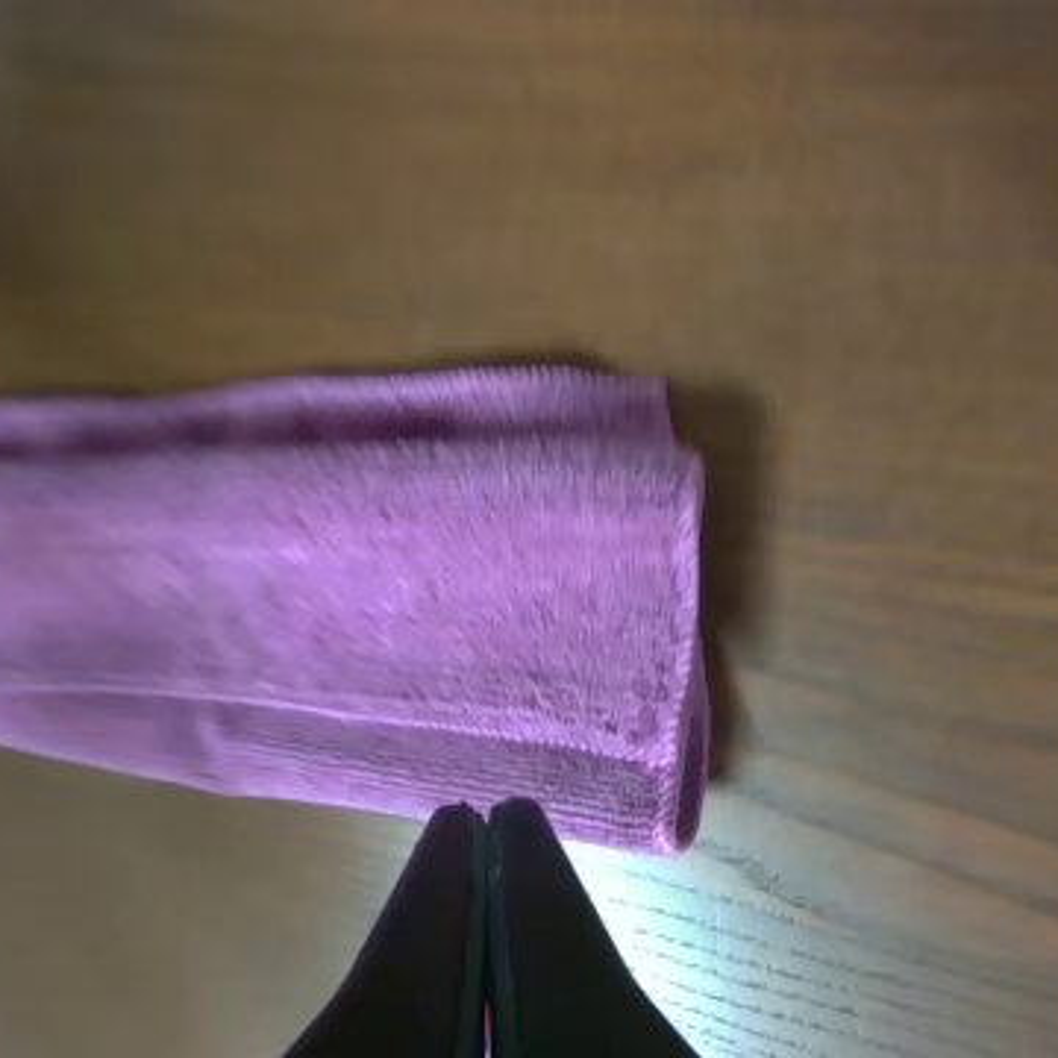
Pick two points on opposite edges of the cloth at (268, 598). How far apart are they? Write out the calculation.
Actual span: about 12.0 cm
Edge pixels: (243, 795), (298, 379)
Span in the image = sqrt((298 - 243)^2 + (795 - 379)^2) = 420 px
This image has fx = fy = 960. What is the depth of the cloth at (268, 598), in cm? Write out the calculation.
Depth = focal length * actual span / span in the image = 960 * 12.0 / 420 = 27.4 cm
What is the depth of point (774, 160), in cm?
21.8
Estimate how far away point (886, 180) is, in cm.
20.8
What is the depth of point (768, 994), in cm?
22.7
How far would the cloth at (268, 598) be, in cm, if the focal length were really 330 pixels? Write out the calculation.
Depth = focal length * actual span / span in the image = 330 * 12.0 / 420 = 9.4 cm
